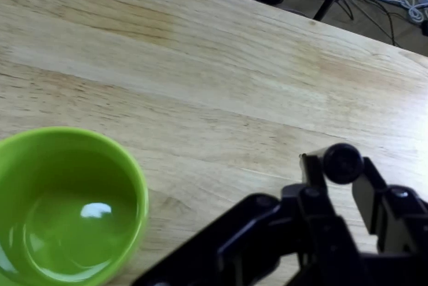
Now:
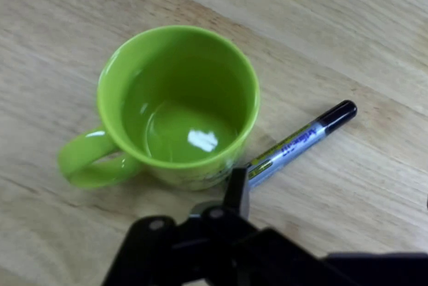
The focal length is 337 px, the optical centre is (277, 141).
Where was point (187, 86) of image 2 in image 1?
[64, 174]
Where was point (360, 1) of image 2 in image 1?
[232, 34]
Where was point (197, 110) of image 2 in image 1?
[85, 193]
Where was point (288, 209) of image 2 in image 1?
hidden
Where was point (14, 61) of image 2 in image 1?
out of view
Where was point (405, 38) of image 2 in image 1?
[282, 62]
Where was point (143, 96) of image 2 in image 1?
[11, 204]
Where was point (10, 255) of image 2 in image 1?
out of view
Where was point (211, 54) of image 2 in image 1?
[81, 147]
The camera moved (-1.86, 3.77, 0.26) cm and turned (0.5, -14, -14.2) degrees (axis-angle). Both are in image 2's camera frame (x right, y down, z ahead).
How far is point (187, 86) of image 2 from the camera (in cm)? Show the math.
In image 1: (64, 174)
Lens distortion: small
With the camera's turn undone = (64, 174) rotated by (-0.5, 14, 14.2) degrees = (163, 135)
Disparity in y = 135 - 86 = 49 px
Pixels from centre = 135 - 141 = -6 px
Depth = (focal length · move down - pixels from centre · move ahead) / disparity = (337 · 3.77 - (-6) · 0.26) / 49 = (1270.49 - (-1.56)) / 49 = 1272.05 / 49 = 26.0 cm
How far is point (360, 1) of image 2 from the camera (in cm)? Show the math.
In image 1: (232, 34)
Lens distortion: small
With the camera's turn undone = (232, 34) rotated by (-0.5, 14, 14.2) degrees = (341, 39)
Disparity in y = 39 - 1 = 38 px
Pixels from centre = 39 - 141 = -102 px
Depth = (focal length · move down - pixels from centre · move ahead) / disparity = (337 · 3.77 - (-102) · 0.26) / 38 = (1270.49 - (-26.52)) / 38 = 1297.01 / 38 = 34.1 cm
